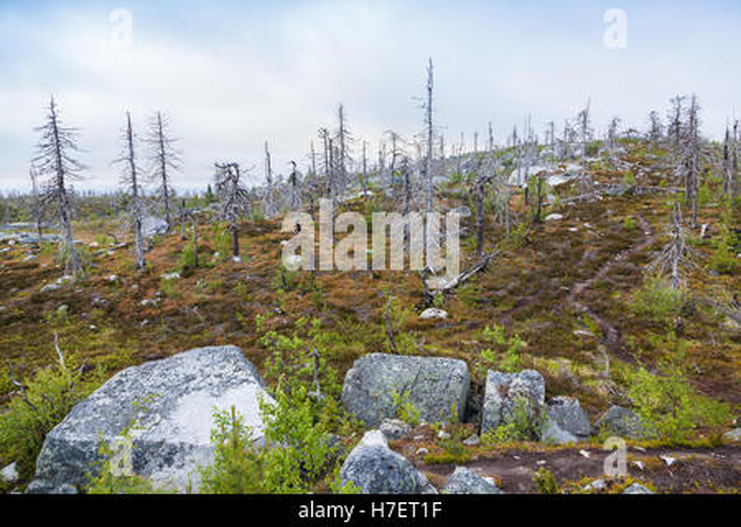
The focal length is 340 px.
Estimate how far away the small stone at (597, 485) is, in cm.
498.8
